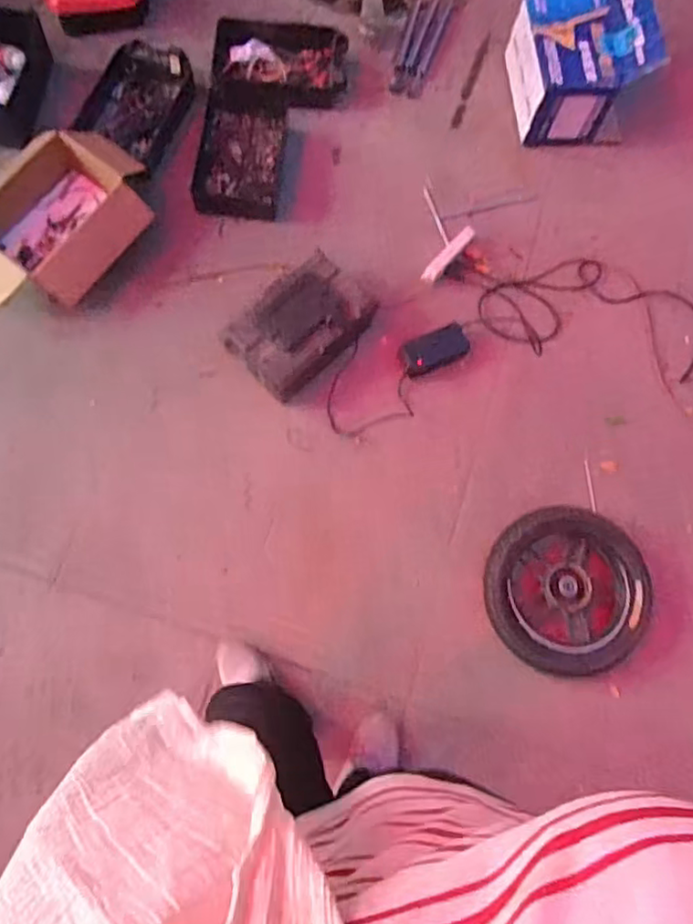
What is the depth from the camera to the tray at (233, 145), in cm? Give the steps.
Edges: (247, 90), (233, 217)
Actual size parallel to the image plane ≈ 33.6 cm
Size in pixels = √((247 − 233)² + (217 − 90)²) = 128 px
Focal length ≈ 600 px
Depth = focal length × actual size / size in pixels = 600 × 33.6 / 128 = 157.5 cm
